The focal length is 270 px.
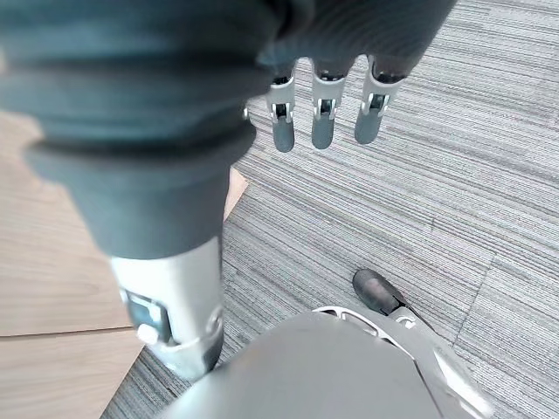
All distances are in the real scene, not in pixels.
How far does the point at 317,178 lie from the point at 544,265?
44.9cm

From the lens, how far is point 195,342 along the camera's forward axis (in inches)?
3.21

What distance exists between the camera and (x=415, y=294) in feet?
1.73

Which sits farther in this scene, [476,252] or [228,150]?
[476,252]

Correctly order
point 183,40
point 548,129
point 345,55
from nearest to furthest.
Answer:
point 183,40 → point 345,55 → point 548,129

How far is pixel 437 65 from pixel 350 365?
2.606ft

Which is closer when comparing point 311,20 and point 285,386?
point 311,20

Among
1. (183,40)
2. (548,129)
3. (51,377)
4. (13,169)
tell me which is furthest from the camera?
(548,129)

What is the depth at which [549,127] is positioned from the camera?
54.6 cm

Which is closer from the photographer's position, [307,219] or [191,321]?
[191,321]

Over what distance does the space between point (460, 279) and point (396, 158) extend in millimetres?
280

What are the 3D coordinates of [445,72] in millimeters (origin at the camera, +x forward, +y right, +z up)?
(648, 419, 352)

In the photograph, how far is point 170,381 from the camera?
625 millimetres

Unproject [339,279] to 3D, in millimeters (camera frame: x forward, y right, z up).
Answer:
(572, 152, -118)

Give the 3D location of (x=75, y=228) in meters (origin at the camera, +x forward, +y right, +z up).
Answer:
(0.389, -0.268, -0.008)

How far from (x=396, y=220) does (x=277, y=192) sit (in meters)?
0.27

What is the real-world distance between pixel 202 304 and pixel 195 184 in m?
0.04

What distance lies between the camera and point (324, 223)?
0.62 metres

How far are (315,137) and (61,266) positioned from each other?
0.41m

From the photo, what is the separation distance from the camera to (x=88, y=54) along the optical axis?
41 millimetres

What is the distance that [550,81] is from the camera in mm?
570

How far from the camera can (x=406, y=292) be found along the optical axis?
20.93 inches

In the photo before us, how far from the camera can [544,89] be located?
57.0 cm
